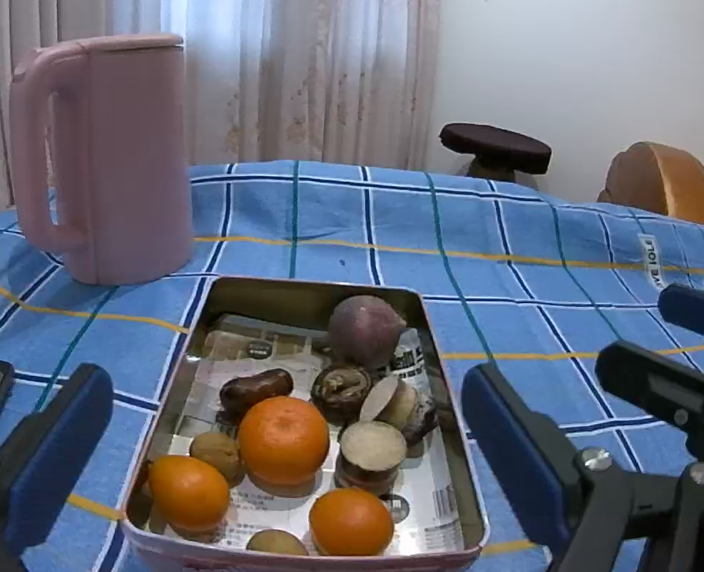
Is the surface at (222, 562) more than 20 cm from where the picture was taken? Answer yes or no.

no

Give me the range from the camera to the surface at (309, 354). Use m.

approximately 0.307 m

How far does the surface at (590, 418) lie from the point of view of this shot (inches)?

approximately 10.8 in

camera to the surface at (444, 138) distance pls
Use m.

approximately 2.082 m

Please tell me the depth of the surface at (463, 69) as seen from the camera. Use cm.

approximately 237.5 cm

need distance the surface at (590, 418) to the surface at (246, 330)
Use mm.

approximately 262 mm

